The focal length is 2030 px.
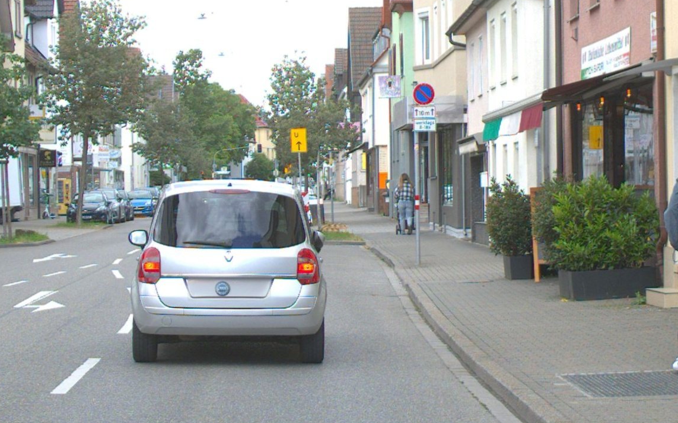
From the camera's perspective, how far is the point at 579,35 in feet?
104

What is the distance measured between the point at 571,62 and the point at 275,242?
20.6 m

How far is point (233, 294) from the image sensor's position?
16.6 m

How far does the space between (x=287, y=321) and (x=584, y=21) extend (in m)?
16.1

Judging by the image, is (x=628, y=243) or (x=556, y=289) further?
(x=556, y=289)

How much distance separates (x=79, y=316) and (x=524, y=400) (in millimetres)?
10295

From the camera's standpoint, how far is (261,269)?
1649 cm

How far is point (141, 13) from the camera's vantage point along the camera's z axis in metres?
79.1

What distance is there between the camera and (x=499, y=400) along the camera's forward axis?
14.9 m

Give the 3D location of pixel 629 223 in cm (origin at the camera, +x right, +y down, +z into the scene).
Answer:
(341, 13, 2395)

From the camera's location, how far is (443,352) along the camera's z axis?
19.1m

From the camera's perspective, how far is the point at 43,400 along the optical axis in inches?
566

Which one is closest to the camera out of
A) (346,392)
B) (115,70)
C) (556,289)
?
(346,392)

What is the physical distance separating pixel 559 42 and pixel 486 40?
1248 cm

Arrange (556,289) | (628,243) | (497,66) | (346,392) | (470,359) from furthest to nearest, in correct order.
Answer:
(497,66) → (556,289) → (628,243) → (470,359) → (346,392)

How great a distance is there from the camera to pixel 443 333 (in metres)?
21.4

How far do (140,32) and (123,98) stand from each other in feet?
10.2

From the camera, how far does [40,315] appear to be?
23626 millimetres

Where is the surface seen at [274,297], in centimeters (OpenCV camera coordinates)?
(-52, 70, 1653)

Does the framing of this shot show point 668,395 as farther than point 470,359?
No

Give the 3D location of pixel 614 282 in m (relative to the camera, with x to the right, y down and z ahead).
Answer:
(3.23, 0.83, 23.93)

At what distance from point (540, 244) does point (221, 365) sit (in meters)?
13.3
